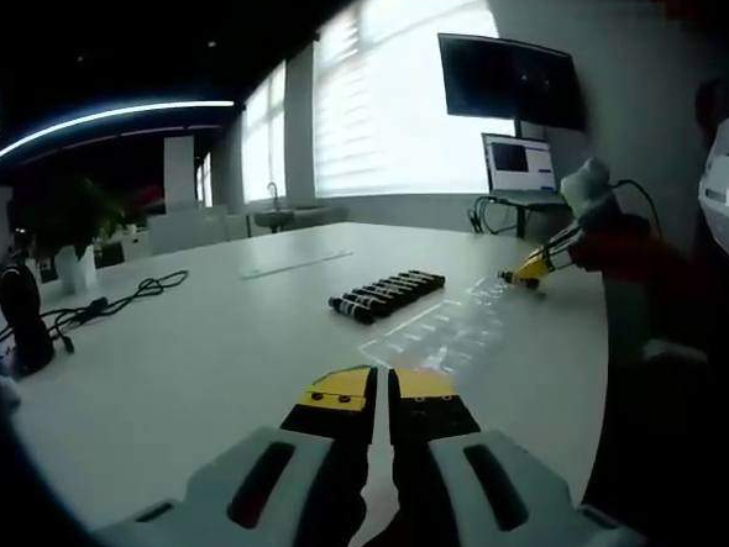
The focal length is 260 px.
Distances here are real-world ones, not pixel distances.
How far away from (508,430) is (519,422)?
12 mm

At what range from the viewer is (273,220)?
2.29 metres

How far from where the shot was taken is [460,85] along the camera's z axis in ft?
2.80

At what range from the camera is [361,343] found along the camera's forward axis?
29.4 cm

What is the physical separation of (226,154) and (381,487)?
577.3 cm

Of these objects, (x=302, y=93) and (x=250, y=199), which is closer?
(x=302, y=93)

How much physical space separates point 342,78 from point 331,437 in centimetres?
271.2

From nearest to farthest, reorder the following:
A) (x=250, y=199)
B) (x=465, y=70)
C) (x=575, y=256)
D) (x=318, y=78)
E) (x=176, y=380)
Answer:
(x=176, y=380), (x=575, y=256), (x=465, y=70), (x=318, y=78), (x=250, y=199)

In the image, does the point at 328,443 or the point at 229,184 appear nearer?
the point at 328,443

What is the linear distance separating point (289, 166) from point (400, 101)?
1697 millimetres

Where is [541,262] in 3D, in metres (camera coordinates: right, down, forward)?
(0.251, -0.014, 0.311)

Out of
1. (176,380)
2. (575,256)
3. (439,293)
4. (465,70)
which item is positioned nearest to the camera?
(176,380)

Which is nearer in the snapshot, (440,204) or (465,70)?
(465,70)

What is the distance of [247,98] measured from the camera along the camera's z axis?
3.55m

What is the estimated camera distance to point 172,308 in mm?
452

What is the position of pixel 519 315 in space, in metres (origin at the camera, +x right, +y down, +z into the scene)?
(0.207, 0.059, 0.305)

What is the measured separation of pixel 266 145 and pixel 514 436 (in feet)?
13.16

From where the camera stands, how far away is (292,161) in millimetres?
2828

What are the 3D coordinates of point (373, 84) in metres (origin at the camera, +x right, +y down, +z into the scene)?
(0.055, -1.571, 1.773)

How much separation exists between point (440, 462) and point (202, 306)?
536 mm

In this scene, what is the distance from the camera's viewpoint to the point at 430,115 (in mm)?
1529

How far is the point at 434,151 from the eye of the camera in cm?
160.0

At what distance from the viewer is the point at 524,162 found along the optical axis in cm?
96.7
